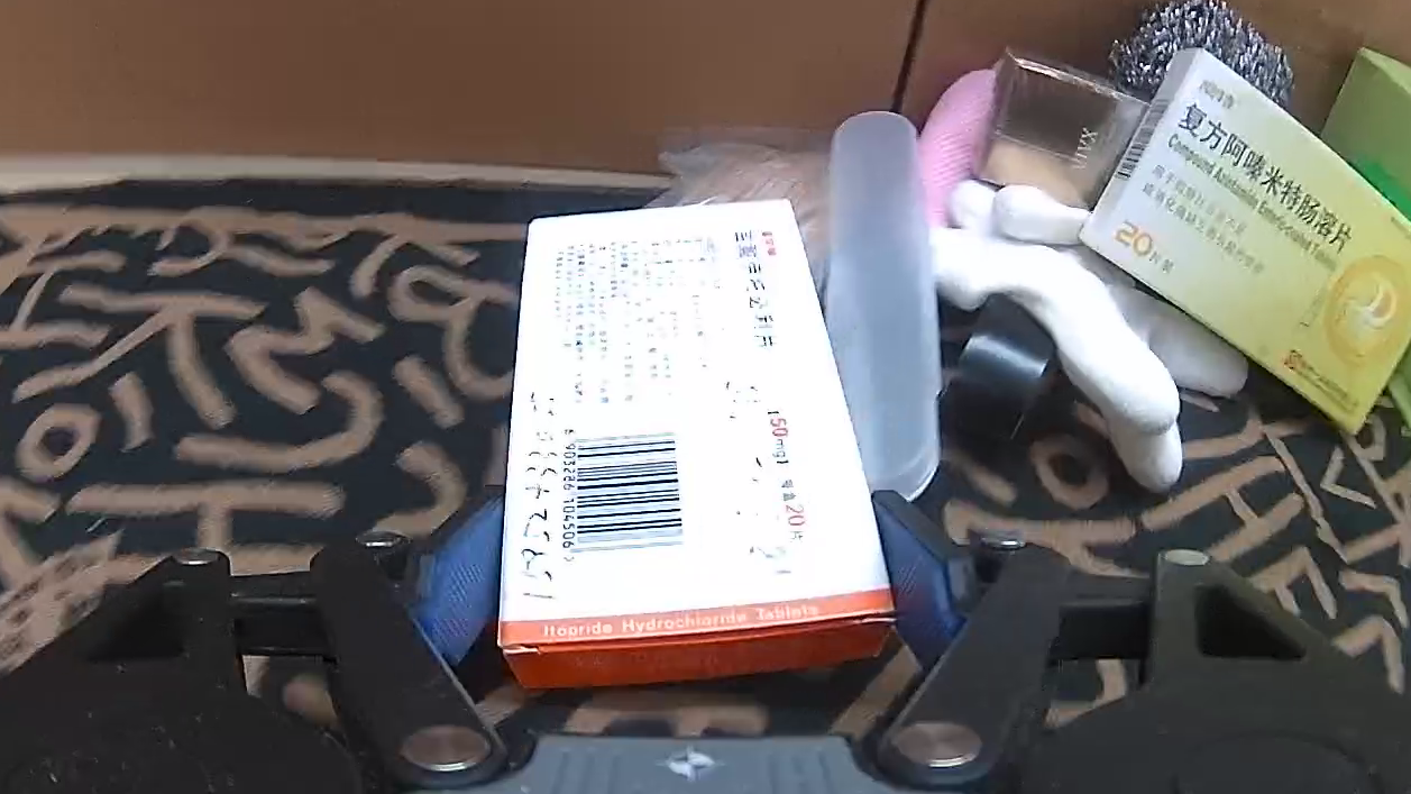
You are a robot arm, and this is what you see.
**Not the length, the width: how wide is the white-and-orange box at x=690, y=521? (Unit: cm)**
Around 6.0cm, I'd say.

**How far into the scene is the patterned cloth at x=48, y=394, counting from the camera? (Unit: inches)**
Estimated at 6.5in.

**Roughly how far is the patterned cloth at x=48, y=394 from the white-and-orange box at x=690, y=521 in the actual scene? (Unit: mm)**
roughly 169mm

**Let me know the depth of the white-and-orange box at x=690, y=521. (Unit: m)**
The white-and-orange box at x=690, y=521 sits about 0.132m away.

